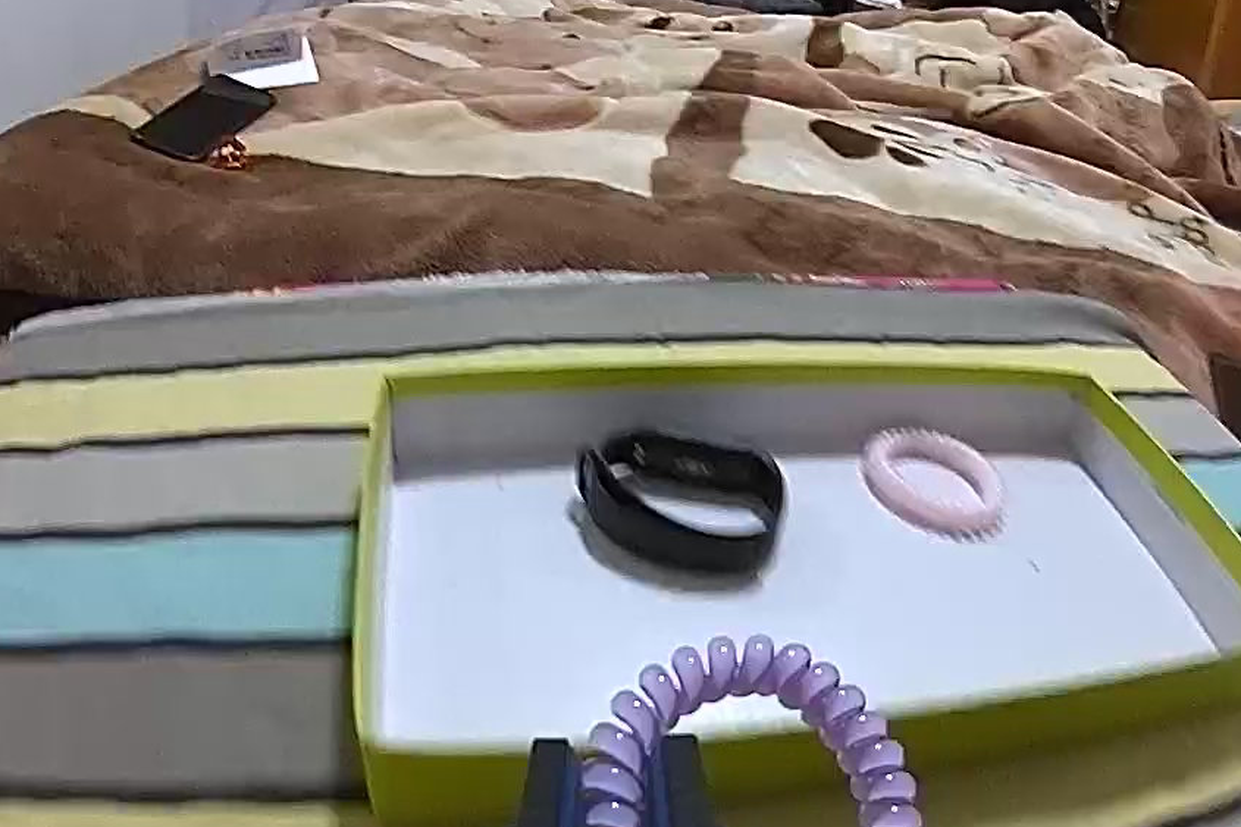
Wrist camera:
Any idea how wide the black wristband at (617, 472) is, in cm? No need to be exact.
Approximately 7 cm.
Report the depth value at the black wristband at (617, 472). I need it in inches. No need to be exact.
Maybe 12 in.
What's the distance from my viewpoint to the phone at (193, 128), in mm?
Roughly 712 mm.
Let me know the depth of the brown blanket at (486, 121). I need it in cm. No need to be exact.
The depth is 78 cm.
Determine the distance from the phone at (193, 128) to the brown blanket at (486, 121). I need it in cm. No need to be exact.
It comes to 28 cm.
